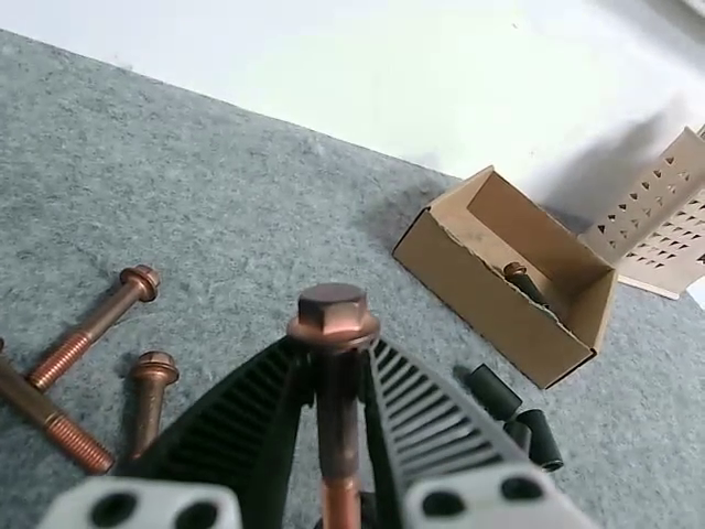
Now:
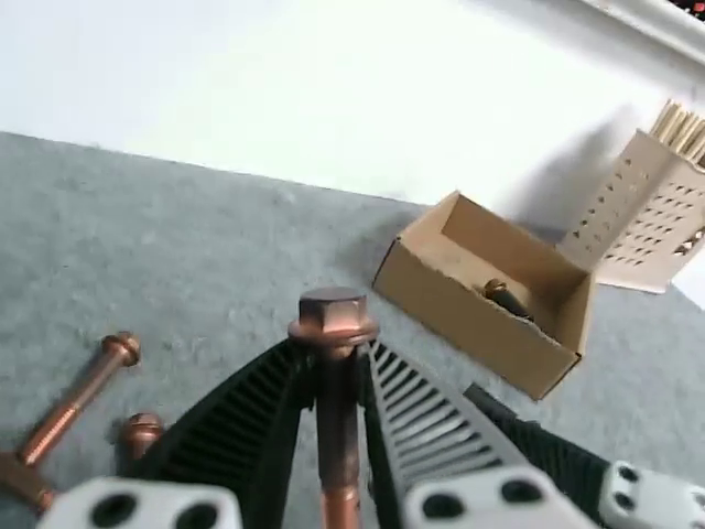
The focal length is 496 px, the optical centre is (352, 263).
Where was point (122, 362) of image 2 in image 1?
[139, 296]
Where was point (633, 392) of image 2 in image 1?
[636, 394]
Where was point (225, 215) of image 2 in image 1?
[252, 159]
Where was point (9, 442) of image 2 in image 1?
[19, 362]
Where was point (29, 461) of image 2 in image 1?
[39, 385]
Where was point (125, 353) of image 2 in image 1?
[142, 288]
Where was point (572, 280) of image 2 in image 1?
[593, 274]
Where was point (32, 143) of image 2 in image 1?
[62, 56]
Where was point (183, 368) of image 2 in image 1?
[198, 310]
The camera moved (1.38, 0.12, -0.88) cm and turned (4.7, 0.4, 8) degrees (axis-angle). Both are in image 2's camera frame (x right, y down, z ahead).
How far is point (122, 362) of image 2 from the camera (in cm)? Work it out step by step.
Same point in image 1: (139, 296)
Lens distortion: small
With the camera's turn undone = (139, 296) rotated by (-4.7, -0.4, -8) degrees = (142, 367)
Disparity in x = 142 - 122 = 20 px
Pixels from centre = 142 - 352 = -210 px
Depth = (focal length * move right - pixels from centre * move ahead) / disparity = (496 * 1.38 - (-210) * (-0.88)) / 20 = (684.48 - 184.8) / 20 = 499.68 / 20 = 25.0 cm
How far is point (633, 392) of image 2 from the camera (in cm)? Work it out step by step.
Same point in image 1: (636, 394)
Lens distortion: small
With the camera's turn undone = (636, 394) rotated by (-4.7, -0.4, -8) degrees = (656, 396)
Disparity in x = 656 - 633 = 23 px
Pixels from centre = 656 - 352 = 304 px
Depth = (focal length * move right - pixels from centre * move ahead) / disparity = (496 * 1.38 - 304 * (-0.88)) / 23 = (684.48 - (-267.52)) / 23 = 952 / 23 = 41.4 cm
